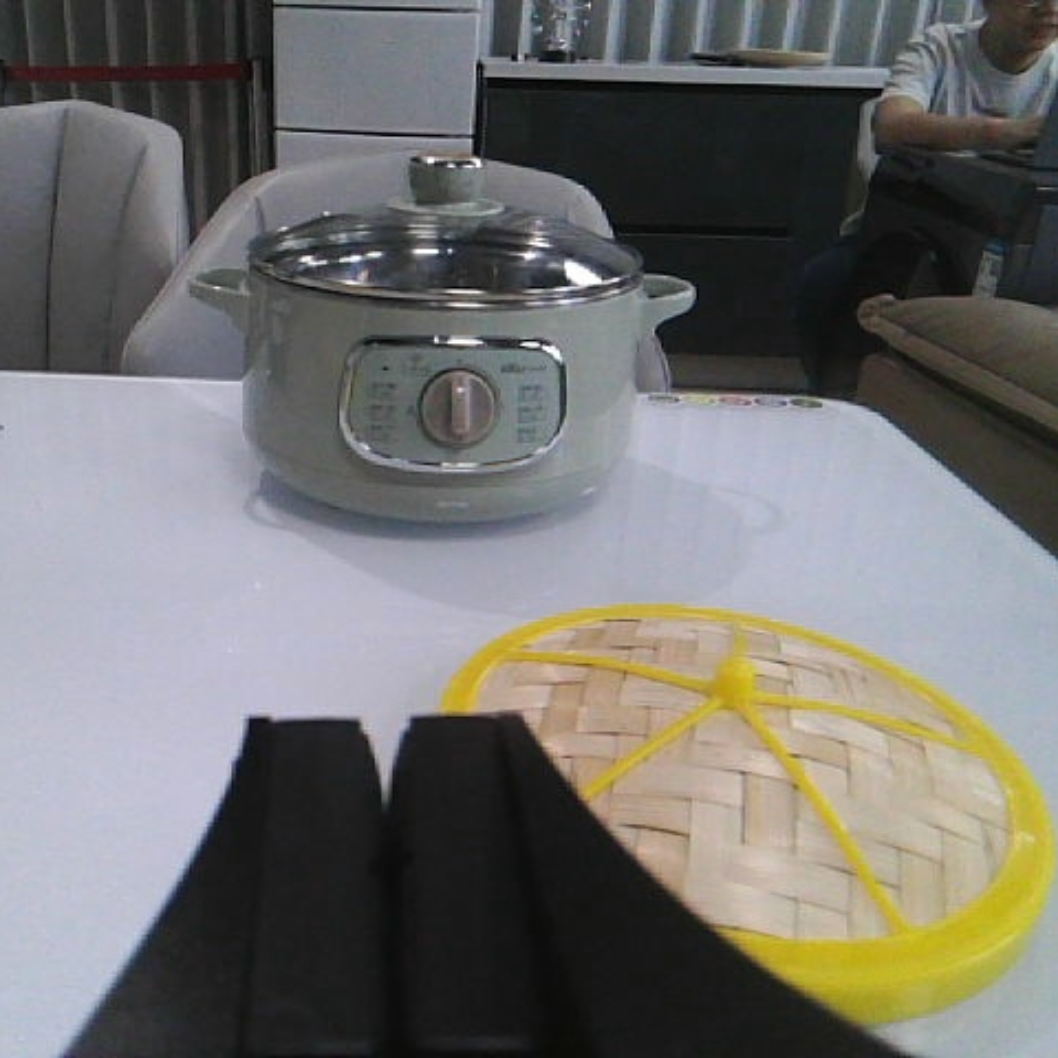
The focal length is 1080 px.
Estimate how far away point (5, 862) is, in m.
0.374
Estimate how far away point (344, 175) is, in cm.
103.3
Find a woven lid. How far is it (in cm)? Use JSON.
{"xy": [776, 783], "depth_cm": 36.9}
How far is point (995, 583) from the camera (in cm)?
59.3
